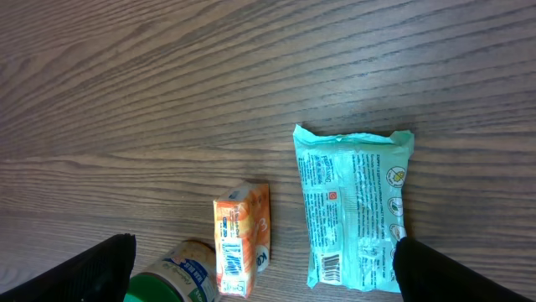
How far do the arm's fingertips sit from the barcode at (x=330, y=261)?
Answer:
12.1 centimeters
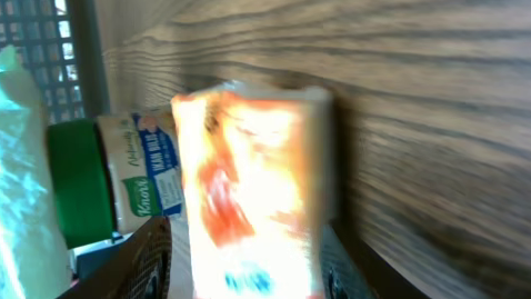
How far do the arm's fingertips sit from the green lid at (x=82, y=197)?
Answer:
10.5 centimeters
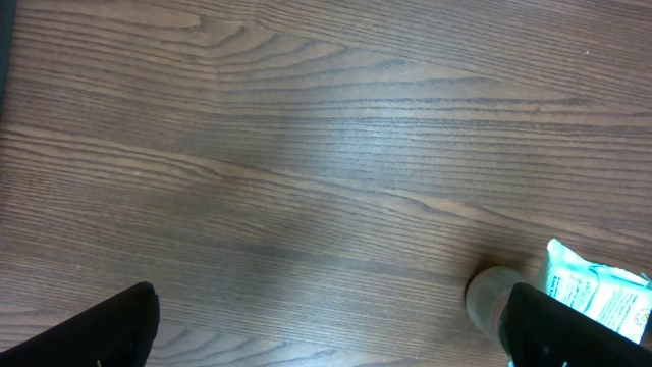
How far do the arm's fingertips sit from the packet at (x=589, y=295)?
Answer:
34.2 centimeters
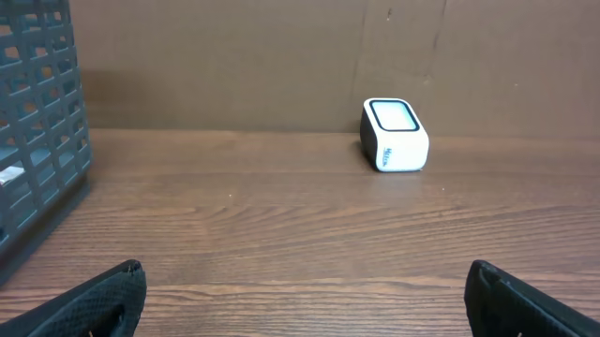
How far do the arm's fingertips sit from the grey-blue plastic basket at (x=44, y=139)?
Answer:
33.2 centimeters
